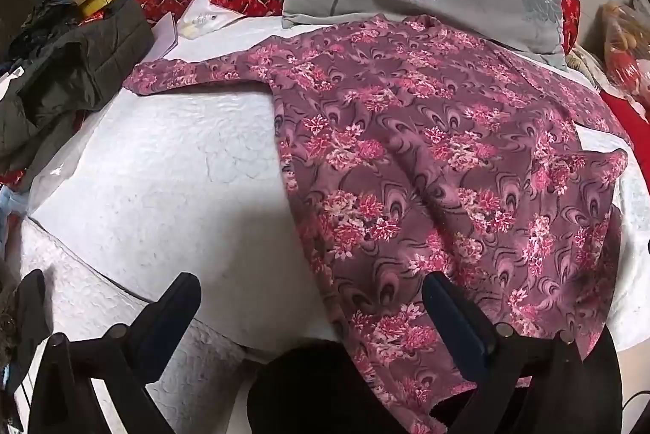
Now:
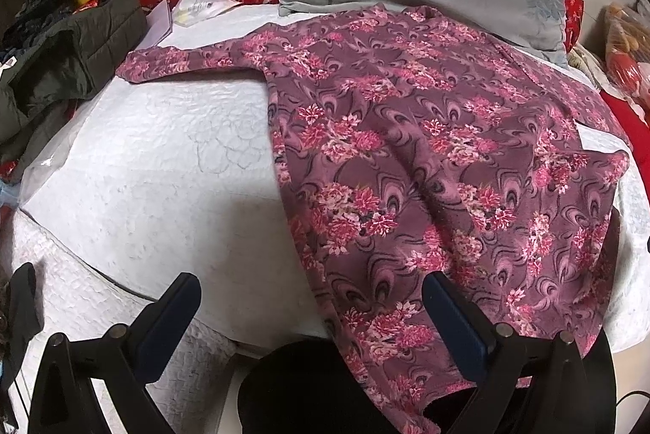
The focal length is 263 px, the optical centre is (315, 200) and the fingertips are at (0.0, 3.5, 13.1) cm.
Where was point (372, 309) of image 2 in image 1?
[378, 312]
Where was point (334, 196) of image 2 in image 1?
[339, 203]
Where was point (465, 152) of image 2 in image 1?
[464, 158]
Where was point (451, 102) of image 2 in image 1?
[451, 110]
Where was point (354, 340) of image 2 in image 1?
[361, 341]
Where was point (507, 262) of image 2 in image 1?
[508, 263]
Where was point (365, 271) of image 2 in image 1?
[370, 275]
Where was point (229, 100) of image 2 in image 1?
[236, 112]
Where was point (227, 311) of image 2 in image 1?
[236, 316]
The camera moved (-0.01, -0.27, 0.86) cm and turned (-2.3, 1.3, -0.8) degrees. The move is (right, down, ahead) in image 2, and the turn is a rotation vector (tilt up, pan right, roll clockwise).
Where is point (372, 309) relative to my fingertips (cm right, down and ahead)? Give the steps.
Match in image 1: (378, 312)
Lens distortion: small
Without the rotation = (378, 312) rotated by (2.3, -1.3, 0.8) degrees = (369, 300)
Shift in y = 300 - 309 = -9 px, too small to triangulate
Estimated depth ~ 16.6 cm
Right of the camera ~ 3.9 cm
Down from the camera ~ 7.4 cm
From the fingertips = (right, down, depth) - fingertips = (3.9, 7.4, 16.6) - (0.0, 3.5, 13.1) = (3.9, 3.9, 3.5) cm
Between the fingers? no
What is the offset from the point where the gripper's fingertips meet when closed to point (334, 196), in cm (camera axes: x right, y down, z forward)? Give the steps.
Match in image 1: (339, 203)
Lens distortion: small
Without the rotation = (339, 203) rotated by (2.3, -1.3, 0.8) degrees = (333, 193)
Shift in y = 193 - 196 = -3 px, too small to triangulate
Estimated depth ~ 19.9 cm
Right of the camera = (x - centre x) * depth / focal length = (334 - 315) * 19.9 / 263 = 1.4 cm
Down from the camera = (y - centre y) * depth / focal length = (196 - 200) * 19.9 / 263 = -0.3 cm
From the fingertips = (right, down, depth) - fingertips = (1.4, -0.3, 19.9) - (0.0, 3.5, 13.1) = (1.4, -3.8, 6.8) cm
Between the fingers? no
